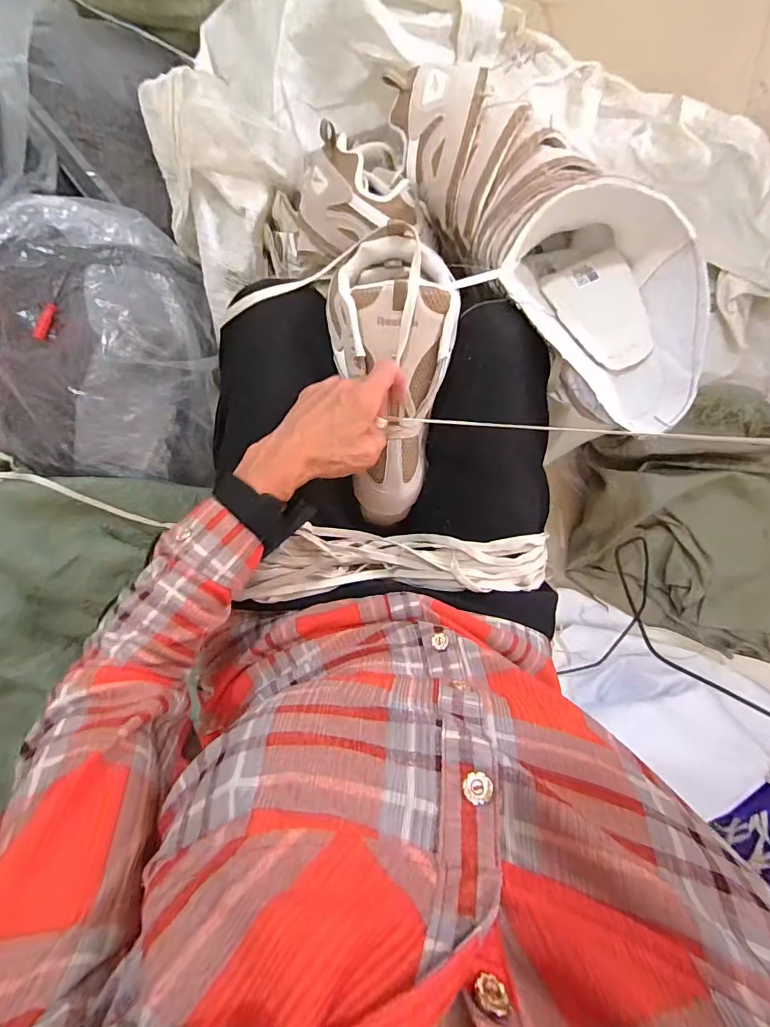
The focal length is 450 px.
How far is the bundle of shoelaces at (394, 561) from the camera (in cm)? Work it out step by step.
Edges: (259, 565), (548, 550)
Real span: about 28.4 cm
Span in the image = sqrt((548 - 259)^2 + (565 - 550)^2) = 289 px
Depth = focal length * real span / span in the image = 450 * 28.4 / 289 = 44.2 cm
